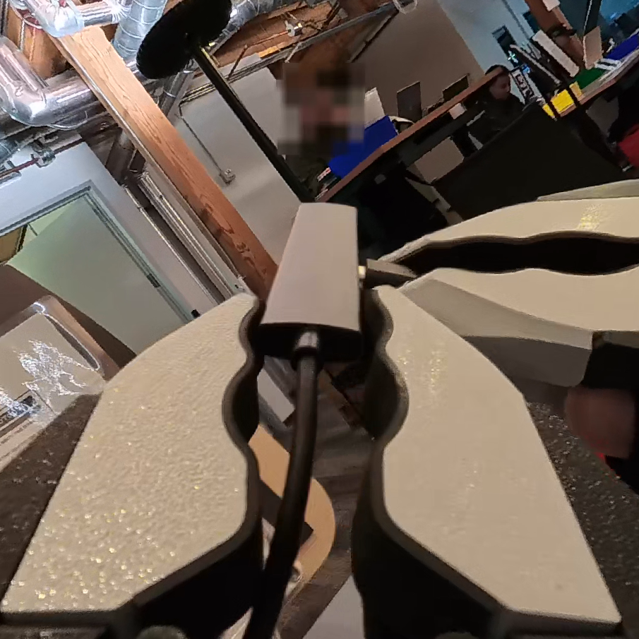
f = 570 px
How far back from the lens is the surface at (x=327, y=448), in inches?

Somewhere near 135.4 in.

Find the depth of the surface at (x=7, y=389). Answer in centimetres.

Depth: 44.9 cm.

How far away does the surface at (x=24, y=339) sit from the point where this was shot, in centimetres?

It's 47.3 cm away.

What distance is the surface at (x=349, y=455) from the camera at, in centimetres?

Looks like 310.0 cm.

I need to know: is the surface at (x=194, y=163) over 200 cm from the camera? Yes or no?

yes

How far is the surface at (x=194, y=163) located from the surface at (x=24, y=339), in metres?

~2.933 m

